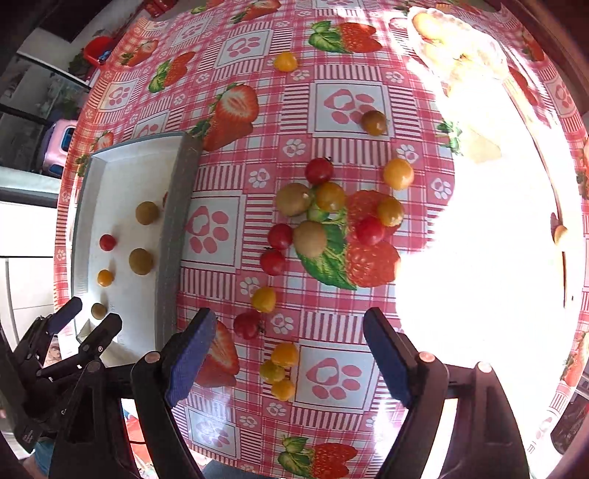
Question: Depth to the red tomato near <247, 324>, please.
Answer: 6.7 in

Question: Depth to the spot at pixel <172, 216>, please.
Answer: 7.0 in

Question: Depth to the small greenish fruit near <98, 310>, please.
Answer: 8.4 in

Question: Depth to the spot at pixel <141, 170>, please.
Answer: 8.6 in

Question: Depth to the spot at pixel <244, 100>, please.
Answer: 7.5 in

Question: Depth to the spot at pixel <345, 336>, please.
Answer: 6.6 in

